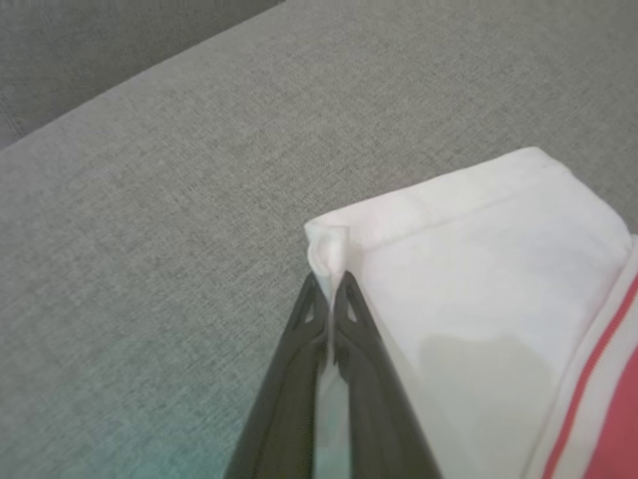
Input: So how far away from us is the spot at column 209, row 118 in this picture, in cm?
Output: It's 13 centimetres away.
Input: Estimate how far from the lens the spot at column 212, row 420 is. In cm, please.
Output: The depth is 10 centimetres.
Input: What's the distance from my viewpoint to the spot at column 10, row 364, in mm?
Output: That's 94 millimetres.
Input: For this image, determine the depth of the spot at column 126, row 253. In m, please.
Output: Somewhere near 0.11 metres.
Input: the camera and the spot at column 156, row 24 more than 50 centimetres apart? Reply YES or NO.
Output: NO
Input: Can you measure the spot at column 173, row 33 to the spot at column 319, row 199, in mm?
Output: Best guess: 193 millimetres.
